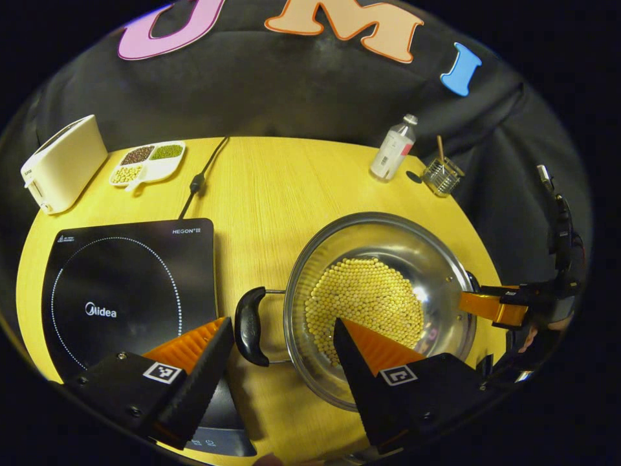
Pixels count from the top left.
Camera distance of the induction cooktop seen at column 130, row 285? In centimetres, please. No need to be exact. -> 14 cm
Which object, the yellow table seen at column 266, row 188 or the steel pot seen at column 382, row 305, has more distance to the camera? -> the yellow table
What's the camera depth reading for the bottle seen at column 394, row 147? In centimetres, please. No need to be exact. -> 37 cm
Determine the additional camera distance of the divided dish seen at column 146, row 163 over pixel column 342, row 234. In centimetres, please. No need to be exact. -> 6 cm
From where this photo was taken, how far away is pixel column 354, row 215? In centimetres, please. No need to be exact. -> 23 cm
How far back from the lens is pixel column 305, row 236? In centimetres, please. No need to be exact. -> 30 cm
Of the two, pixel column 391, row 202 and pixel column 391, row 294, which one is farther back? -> pixel column 391, row 202
